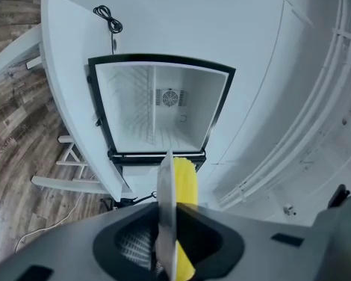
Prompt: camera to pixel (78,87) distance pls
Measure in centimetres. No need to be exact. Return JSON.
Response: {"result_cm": 24}

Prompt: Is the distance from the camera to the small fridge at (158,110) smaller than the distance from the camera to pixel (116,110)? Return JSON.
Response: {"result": false}

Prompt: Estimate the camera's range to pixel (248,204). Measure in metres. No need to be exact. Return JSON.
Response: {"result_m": 2.52}

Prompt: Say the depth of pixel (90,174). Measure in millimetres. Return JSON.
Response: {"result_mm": 1348}

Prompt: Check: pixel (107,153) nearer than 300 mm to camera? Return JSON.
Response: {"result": false}

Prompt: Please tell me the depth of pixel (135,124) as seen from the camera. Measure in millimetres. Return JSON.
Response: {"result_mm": 647}

